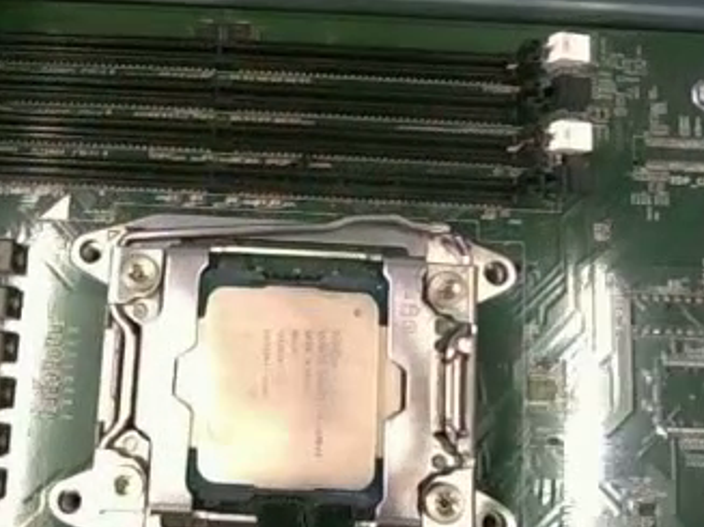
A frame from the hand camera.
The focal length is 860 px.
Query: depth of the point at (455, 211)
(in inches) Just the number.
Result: 8.0
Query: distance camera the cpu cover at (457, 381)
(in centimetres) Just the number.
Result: 19.4
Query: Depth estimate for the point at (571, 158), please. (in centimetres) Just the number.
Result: 19.3
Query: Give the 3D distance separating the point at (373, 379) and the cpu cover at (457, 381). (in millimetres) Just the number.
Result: 19
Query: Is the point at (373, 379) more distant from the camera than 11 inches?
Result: no
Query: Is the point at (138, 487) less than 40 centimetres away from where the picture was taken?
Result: yes
